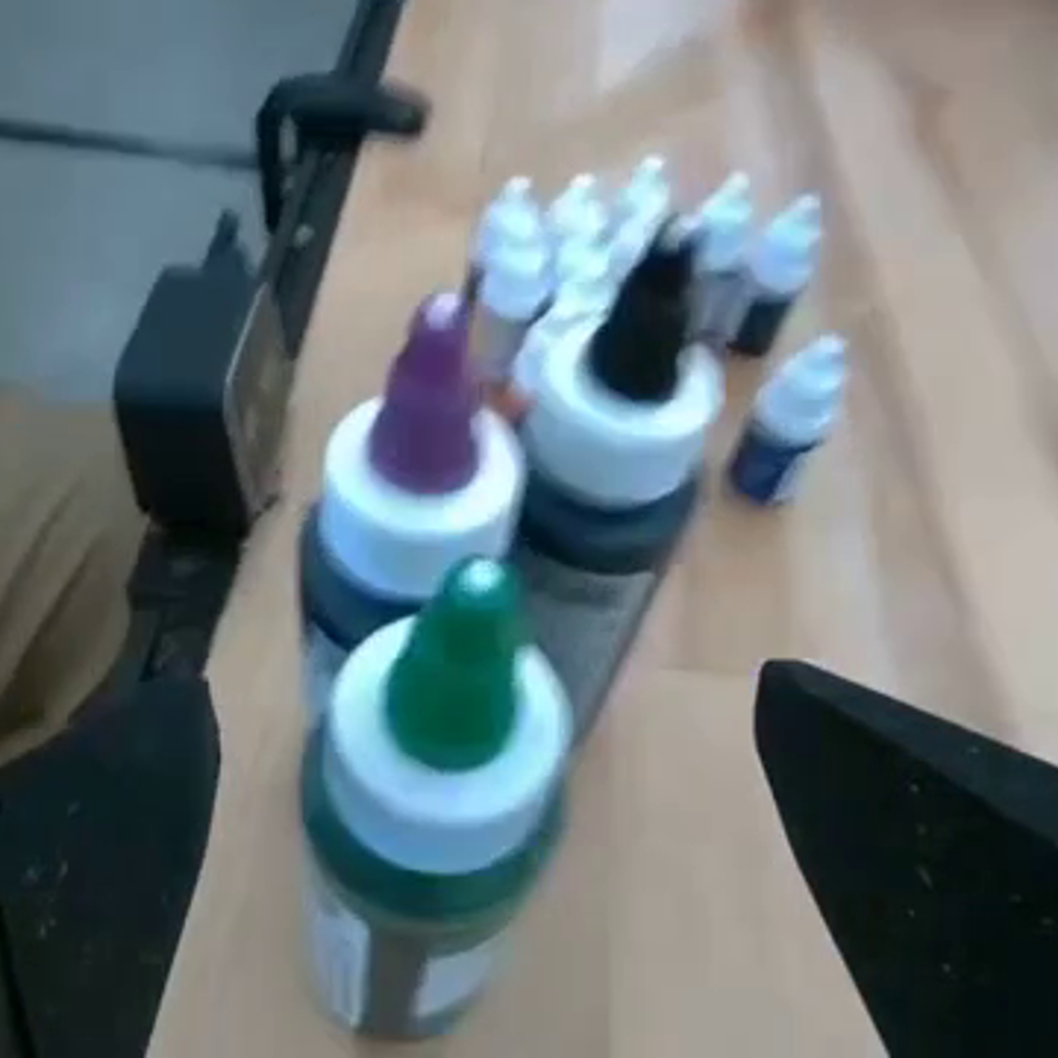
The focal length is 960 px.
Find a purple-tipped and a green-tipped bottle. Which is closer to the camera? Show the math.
Purple-tipped: pixel (412, 483), depth: about 12.2 cm
Green-tipped bottle: pixel (442, 780), depth: about 10.2 cm
Depths: 10.2 < 12.2
Closer to the camera: green-tipped bottle
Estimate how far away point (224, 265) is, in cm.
22.2
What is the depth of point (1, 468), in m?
0.53
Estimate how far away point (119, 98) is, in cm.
190.6
